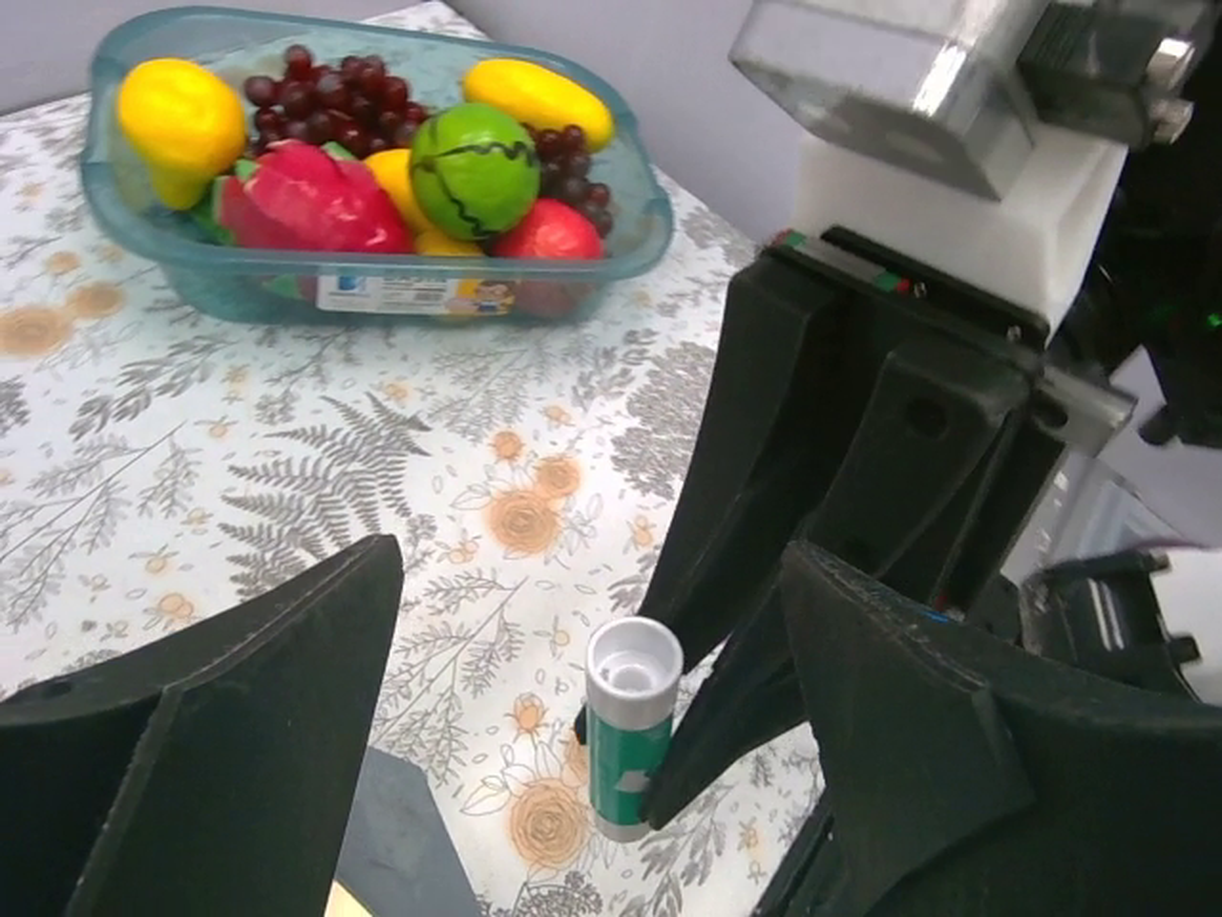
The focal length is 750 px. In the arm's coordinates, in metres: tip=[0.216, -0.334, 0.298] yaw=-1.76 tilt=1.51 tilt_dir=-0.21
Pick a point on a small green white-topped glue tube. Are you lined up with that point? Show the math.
Small green white-topped glue tube: pixel (634, 658)
Where the gripper would land, going straight down: (431, 812)
Error right in the image ≈ 0.014 m
Error up in the image ≈ -0.015 m, ignoring height (the point only appears above the landing spot because of the viewpoint)
Image right, in the arm's axes = (cos(yaw), sin(yaw)) = (cos(-1.76), sin(-1.76)) = (-0.188, -0.982)
Image up, in the arm's axes = (-sin(yaw), cos(yaw)) = (0.982, -0.188)
Move = error right × image right + error up × image up = 0.014 × (-0.188, -0.982) + (-0.015) × (0.982, -0.188) = (-0.017, -0.011) m
Goal = tip + move = (0.216, -0.334) + (-0.017, -0.011) = (0.199, -0.345) m
Distance to move = √((-0.017)² + (-0.011)²) = 0.02025 m
Lined up (within 0.02 m)? 0.02025 ≥ 0.02, so no
